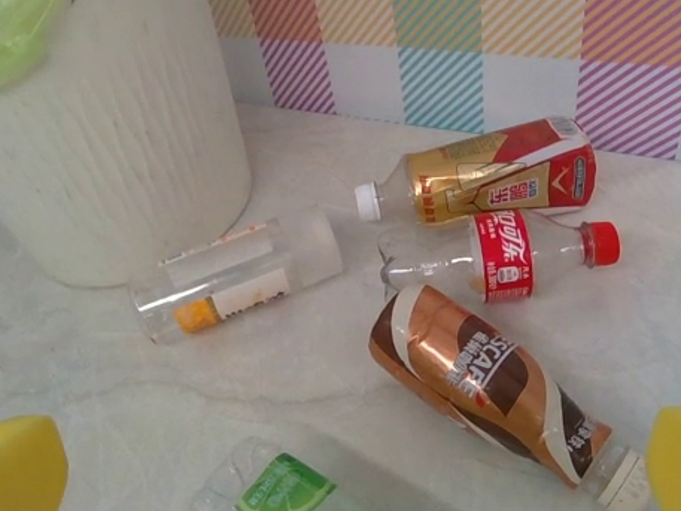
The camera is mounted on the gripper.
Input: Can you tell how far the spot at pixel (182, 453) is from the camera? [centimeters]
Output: Maybe 37.7cm.
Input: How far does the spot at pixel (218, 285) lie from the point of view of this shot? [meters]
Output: I'd say 0.418m.
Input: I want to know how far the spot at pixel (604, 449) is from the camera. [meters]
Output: About 0.296m from the camera.
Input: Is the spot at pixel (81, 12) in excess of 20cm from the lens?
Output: yep
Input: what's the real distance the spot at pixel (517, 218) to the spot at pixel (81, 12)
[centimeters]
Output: 30.2cm or so.
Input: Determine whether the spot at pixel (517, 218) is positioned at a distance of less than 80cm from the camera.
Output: yep
